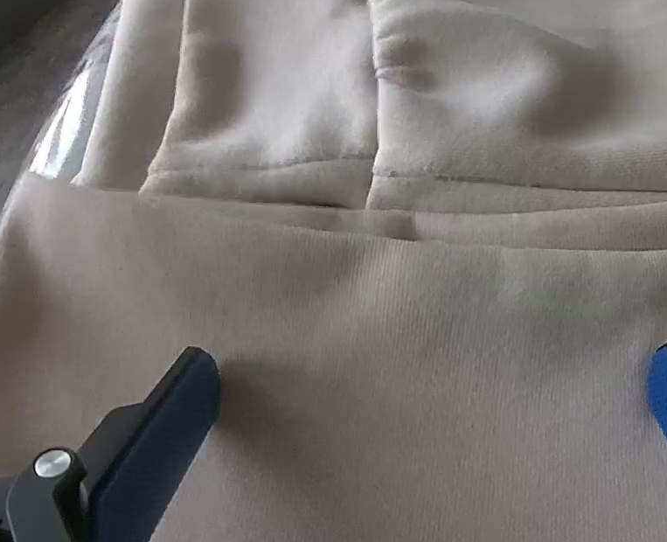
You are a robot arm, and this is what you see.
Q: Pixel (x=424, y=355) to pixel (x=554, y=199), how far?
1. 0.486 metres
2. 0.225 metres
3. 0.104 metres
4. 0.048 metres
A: 4
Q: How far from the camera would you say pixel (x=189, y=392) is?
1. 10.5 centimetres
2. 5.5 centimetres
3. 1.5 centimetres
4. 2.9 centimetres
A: 1
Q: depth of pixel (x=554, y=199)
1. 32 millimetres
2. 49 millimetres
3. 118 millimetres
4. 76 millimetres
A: 3
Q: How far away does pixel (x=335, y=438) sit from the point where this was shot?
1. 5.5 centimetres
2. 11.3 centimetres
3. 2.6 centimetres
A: 2
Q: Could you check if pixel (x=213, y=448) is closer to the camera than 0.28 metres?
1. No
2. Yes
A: 2
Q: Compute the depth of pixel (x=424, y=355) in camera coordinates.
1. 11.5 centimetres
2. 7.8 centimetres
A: 1
